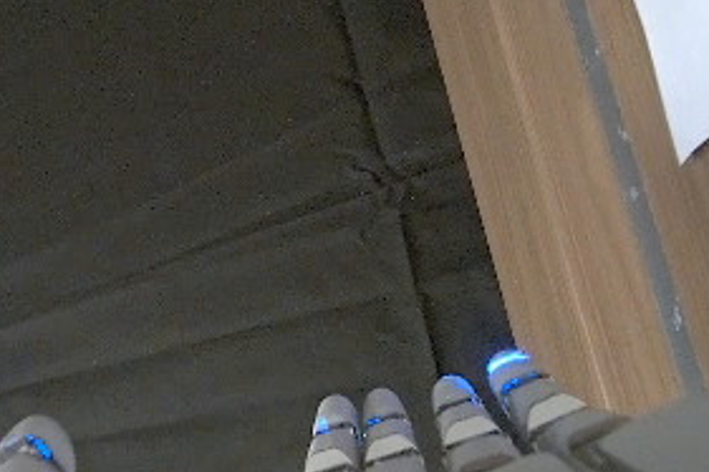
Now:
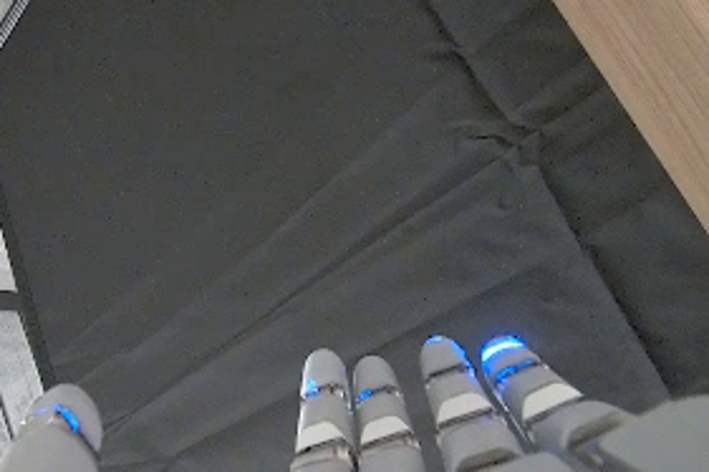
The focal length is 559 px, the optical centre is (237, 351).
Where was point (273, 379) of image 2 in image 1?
[130, 337]
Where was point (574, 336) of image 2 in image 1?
[394, 368]
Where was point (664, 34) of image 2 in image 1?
[505, 130]
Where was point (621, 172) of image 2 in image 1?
[461, 239]
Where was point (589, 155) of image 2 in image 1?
[441, 215]
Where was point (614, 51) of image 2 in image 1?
[472, 132]
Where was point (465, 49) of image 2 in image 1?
[366, 85]
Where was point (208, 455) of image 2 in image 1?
[44, 398]
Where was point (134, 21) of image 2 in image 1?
out of view
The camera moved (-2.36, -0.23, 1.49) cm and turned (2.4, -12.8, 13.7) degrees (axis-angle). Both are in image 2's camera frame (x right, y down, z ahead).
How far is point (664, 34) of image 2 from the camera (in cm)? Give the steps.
Same point in image 1: (505, 130)
Lens distortion: small, but non-square pixels can throw off triangulation
Depth: about 32.9 cm
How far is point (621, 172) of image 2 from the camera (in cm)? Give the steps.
Same point in image 1: (461, 239)
Lens distortion: small, but non-square pixels can throw off triangulation
Depth: about 51.4 cm
